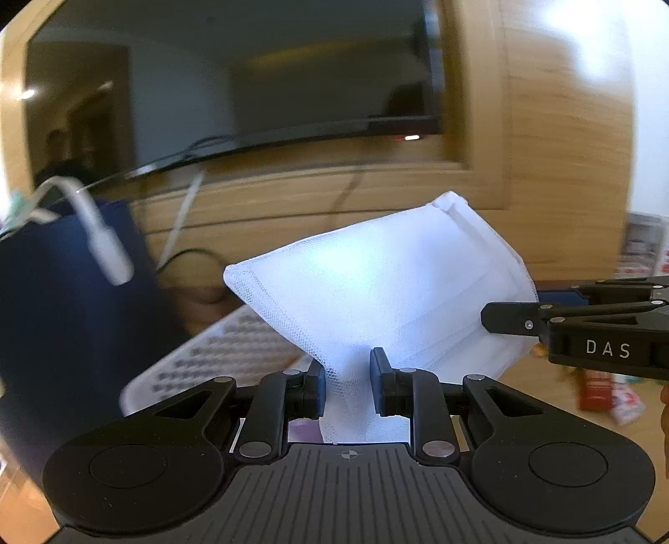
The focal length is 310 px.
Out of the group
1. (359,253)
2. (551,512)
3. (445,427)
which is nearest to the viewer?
(551,512)

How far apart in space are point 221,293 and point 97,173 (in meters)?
0.34

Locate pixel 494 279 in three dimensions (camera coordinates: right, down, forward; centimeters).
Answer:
(10.1, -0.4, 19.8)

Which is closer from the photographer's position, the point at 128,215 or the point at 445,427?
the point at 445,427

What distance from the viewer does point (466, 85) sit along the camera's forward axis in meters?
0.33

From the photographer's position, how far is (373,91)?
314mm

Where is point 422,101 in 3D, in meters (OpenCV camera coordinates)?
(0.088, -0.215, 0.312)

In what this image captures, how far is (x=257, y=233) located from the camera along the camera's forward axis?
1.567 ft

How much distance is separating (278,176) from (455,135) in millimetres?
261

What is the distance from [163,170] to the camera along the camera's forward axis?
0.39 metres

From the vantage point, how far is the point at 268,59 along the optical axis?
0.30m

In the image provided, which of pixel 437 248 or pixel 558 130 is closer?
pixel 437 248

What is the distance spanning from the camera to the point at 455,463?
5.6 centimetres

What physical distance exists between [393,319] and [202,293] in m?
0.49

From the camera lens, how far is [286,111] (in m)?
0.34

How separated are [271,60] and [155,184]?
0.32m

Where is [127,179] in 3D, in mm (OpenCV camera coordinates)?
(-367, -178, 407)

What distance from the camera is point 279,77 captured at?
316 millimetres

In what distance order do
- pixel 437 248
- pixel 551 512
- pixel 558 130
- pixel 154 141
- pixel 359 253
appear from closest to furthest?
pixel 551 512, pixel 359 253, pixel 437 248, pixel 558 130, pixel 154 141

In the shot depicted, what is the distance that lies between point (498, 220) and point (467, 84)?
7.90 inches

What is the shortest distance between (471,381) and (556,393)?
1.283ft

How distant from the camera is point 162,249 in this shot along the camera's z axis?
510 millimetres

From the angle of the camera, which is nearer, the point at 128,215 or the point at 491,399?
the point at 491,399
